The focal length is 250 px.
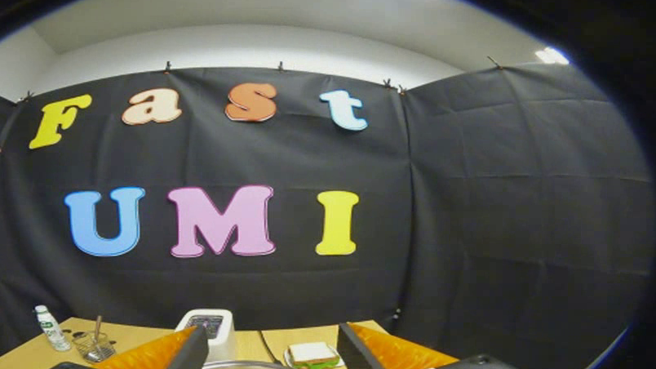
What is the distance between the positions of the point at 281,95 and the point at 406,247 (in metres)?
0.852

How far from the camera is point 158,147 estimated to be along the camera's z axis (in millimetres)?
713

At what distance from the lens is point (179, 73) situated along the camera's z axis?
777 millimetres

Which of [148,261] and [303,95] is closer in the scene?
[148,261]

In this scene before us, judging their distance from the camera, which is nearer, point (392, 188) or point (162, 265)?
point (162, 265)

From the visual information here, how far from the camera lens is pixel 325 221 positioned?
86.5 cm

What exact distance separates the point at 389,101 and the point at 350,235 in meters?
0.739

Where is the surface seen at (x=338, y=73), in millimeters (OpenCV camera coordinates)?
(87, -598, 1024)

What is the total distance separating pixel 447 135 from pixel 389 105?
0.307 metres

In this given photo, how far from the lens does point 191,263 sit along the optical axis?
68.0 cm

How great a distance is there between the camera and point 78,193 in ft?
1.825

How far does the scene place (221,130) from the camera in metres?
0.789

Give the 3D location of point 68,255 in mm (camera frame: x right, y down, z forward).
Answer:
(-966, 221, 489)

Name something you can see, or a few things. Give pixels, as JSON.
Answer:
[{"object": "cord", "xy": [268, 348]}, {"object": "wire holder", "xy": [94, 348]}, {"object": "white toaster", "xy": [214, 330]}, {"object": "small bottle", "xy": [50, 327]}, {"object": "plate", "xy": [336, 362]}, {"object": "desk", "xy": [15, 367]}]

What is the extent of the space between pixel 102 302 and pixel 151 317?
233mm

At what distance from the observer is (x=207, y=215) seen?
28.52 inches

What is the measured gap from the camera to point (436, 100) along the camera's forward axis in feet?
3.152
